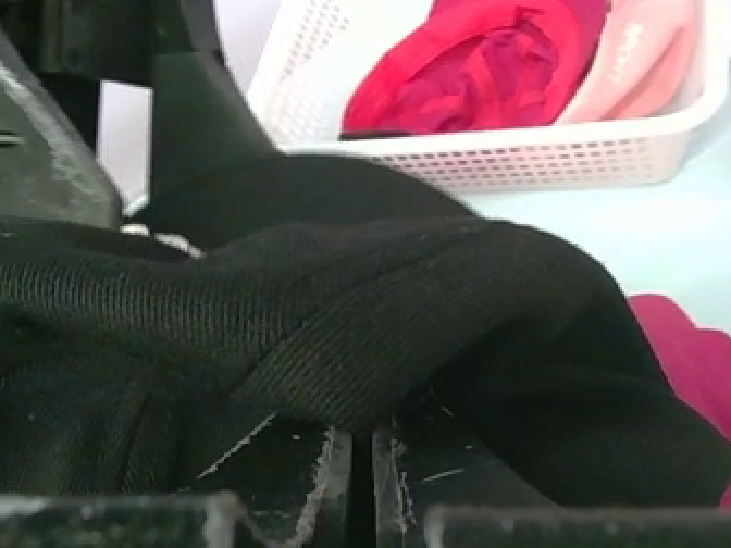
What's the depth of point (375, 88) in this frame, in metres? ~0.708 metres
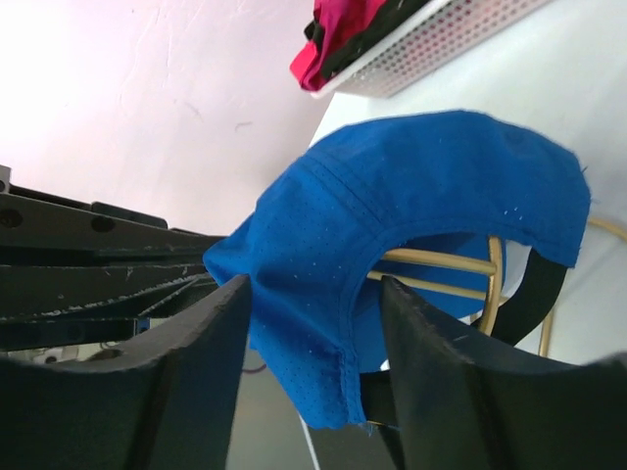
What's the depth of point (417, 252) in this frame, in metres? ~0.143 metres
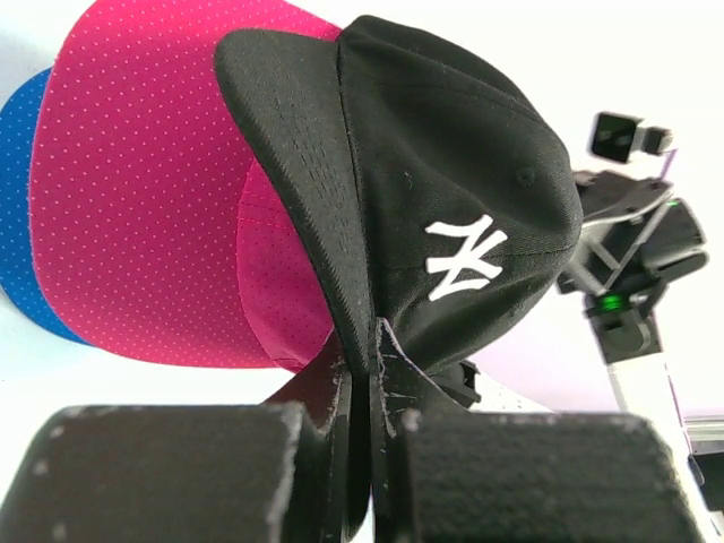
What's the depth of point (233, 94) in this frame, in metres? ~0.096 metres
